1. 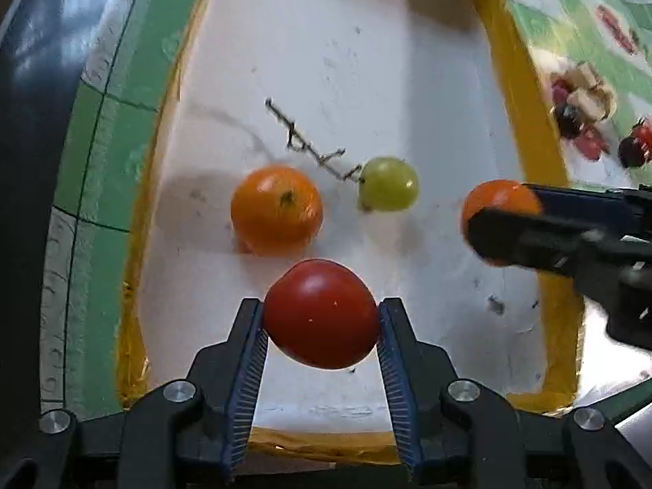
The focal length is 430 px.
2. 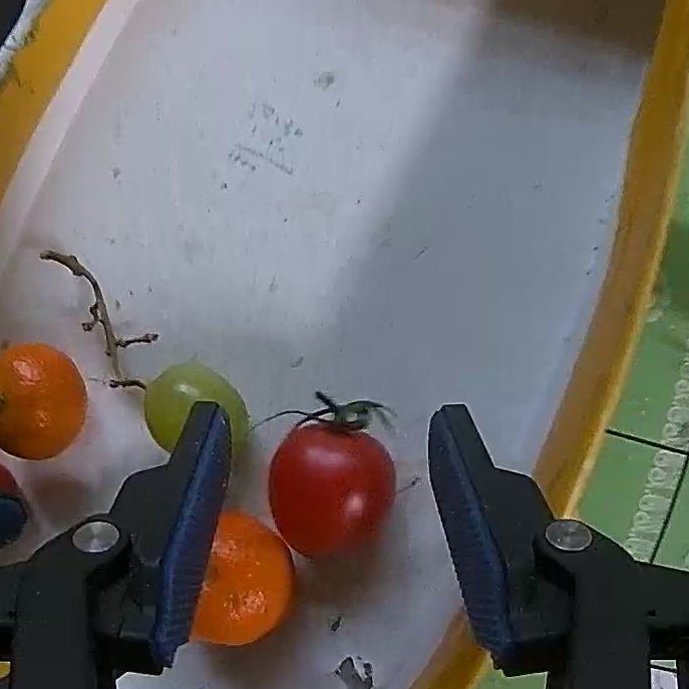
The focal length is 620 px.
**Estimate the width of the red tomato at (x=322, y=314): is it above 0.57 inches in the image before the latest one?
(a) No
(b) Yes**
b

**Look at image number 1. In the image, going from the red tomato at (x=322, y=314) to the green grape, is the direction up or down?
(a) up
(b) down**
a

